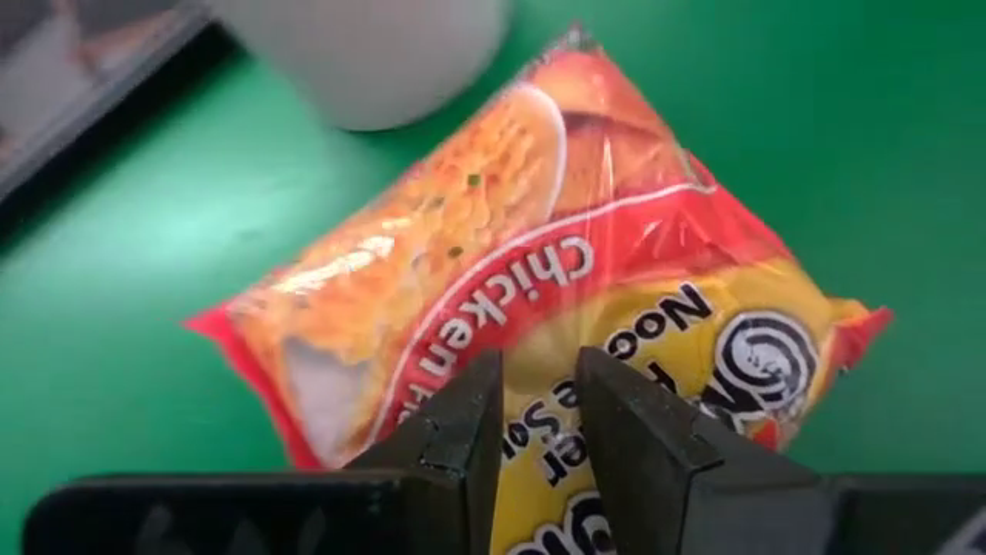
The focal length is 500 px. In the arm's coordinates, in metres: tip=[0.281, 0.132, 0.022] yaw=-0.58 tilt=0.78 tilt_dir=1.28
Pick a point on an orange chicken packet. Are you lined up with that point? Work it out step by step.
Orange chicken packet: pixel (524, 293)
Going straight down, the gripper lands at: (543, 369)
Gap right in the picture ≈ -0.002 m
Gap up in the picture ≈ 0.016 m
Picture right, in the arm's axes = (cos(yaw), sin(yaw)) = (cos(-0.58), sin(-0.58)) = (0.836, -0.548)
Picture up, in the arm's axes = (-sin(yaw), cos(yaw)) = (0.548, 0.836)
Move = gap right × picture right + gap up × picture up = -0.002 × (0.836, -0.548) + 0.016 × (0.548, 0.836) = (0.007, 0.014) m
New position = tip + move = (0.281, 0.132) + (0.007, 0.014) = (0.288, 0.146) m
Length of the move = √(0.007² + 0.014²) = 0.016 m
Lined up (within 0.02 m)? 0.016 < 0.02, so yes
